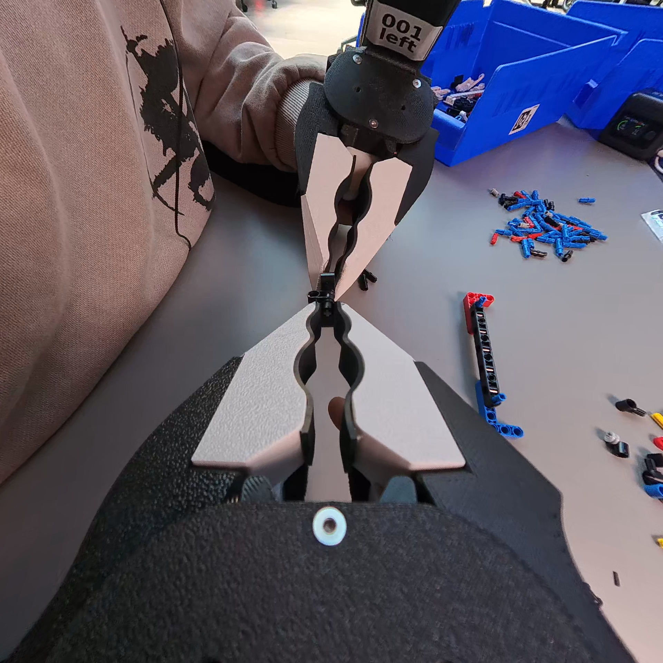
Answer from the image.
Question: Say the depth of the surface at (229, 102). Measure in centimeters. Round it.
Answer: Looks like 28 centimeters.

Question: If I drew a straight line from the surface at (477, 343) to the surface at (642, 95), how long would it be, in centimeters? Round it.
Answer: They're about 47 centimeters apart.

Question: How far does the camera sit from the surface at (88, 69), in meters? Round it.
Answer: Its depth is about 0.16 meters.

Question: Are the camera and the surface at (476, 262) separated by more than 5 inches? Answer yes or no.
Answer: Yes

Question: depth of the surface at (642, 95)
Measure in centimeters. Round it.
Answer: Somewhere near 37 centimeters.

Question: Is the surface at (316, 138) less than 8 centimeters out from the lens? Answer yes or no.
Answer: No

